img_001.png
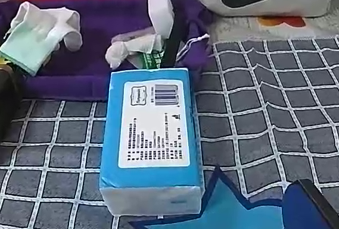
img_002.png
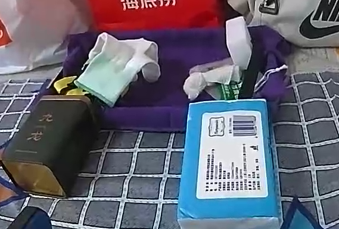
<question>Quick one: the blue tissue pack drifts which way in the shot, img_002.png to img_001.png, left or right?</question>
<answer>left</answer>
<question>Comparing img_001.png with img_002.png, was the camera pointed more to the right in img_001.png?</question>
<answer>yes</answer>
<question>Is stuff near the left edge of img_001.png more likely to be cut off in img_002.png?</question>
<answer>no</answer>
